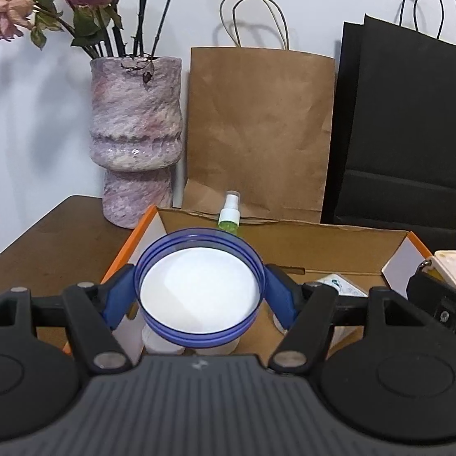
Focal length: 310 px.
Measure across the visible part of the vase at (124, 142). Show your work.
Physical size ≈ 12.6 cm
Edge pixels: (90, 142), (182, 142)
Size in pixels = 182 - 90 = 92 px
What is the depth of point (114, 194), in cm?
42.7
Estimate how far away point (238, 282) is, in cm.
14.2
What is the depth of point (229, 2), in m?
0.398
